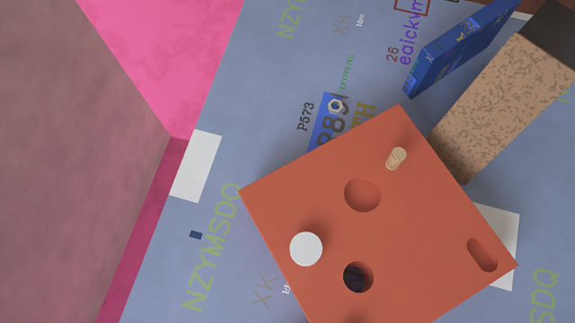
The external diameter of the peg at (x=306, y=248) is 0.024 m.
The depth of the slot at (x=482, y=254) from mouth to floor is 0.008 m.
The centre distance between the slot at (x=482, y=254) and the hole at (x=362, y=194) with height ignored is 0.100 m.
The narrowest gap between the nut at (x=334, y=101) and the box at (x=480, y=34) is 0.062 m.
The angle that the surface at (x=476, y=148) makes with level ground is 57 deg.
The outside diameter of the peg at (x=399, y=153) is 0.011 m.
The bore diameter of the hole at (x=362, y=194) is 0.030 m.
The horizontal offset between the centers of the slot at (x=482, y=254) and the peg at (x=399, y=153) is 0.096 m.
